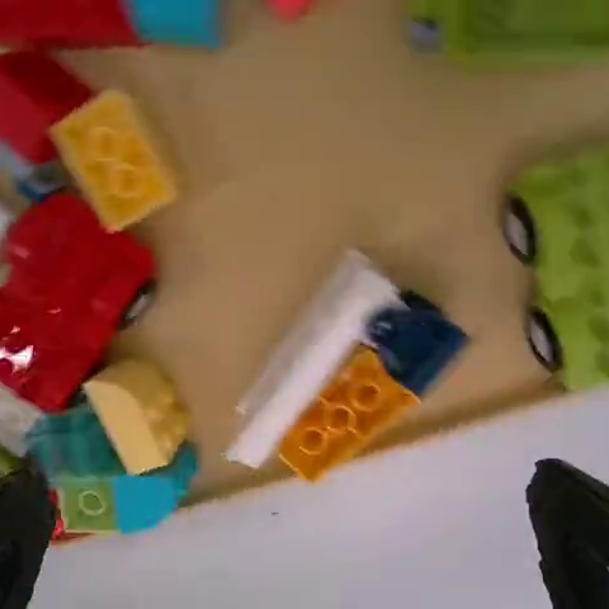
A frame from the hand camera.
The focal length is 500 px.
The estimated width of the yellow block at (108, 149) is 3.7 cm.
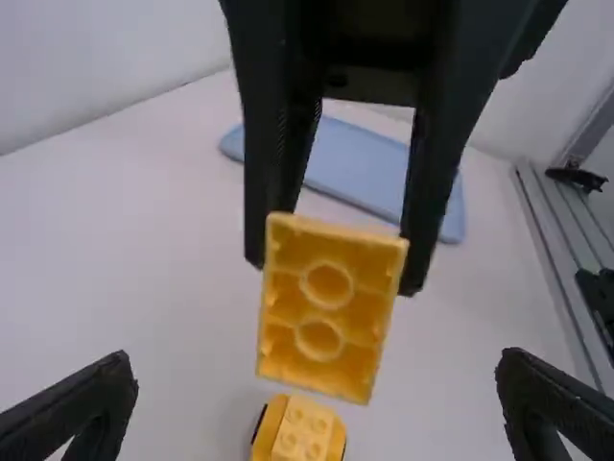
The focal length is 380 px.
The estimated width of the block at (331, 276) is 3.0 cm.
